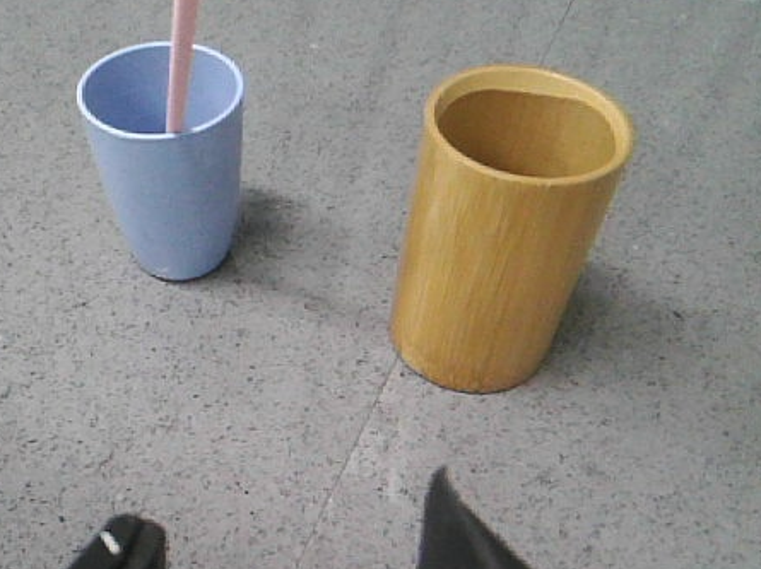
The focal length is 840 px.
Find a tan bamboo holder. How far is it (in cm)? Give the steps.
Position in the image: (525, 146)
Opposite edges: (425, 374), (552, 72)
Size in the image = sqrt((552 - 425)^2 + (374 - 72)^2) = 328 px
True size ≈ 14.7 cm
Depth = focal length * true size / size in the image = 840 * 14.7 / 328 = 37.6 cm
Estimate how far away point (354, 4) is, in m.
0.655
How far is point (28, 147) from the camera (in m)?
0.541
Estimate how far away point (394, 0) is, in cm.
65.8
